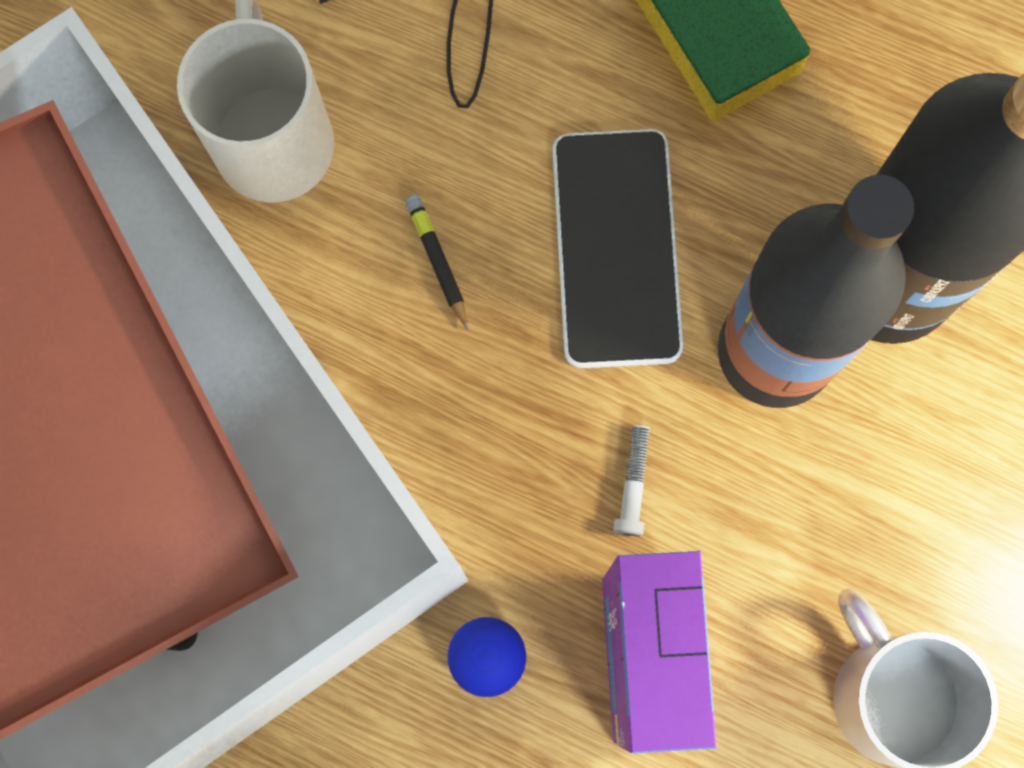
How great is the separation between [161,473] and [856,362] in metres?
0.436

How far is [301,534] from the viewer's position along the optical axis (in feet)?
3.209

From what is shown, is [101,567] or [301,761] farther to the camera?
[301,761]

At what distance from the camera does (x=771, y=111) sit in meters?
1.031

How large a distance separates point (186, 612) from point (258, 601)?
72mm

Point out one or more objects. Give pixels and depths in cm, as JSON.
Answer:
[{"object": "mug", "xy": [911, 694], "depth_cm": 95.4}]

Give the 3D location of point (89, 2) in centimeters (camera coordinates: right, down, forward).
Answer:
(-28.3, -25.5, 105.1)

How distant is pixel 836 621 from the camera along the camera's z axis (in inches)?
38.08

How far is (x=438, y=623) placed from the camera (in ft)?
3.181

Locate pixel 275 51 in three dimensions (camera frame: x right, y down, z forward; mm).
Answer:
(-146, -205, 968)

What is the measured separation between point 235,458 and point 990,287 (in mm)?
489

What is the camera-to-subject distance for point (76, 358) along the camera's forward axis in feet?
2.927

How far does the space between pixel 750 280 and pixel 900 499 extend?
8.37 inches

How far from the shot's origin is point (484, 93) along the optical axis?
1.036m

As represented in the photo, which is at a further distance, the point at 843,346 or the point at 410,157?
the point at 410,157

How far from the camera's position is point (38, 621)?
34.72 inches

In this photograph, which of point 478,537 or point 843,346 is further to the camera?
point 478,537

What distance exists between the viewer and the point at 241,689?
0.960 m
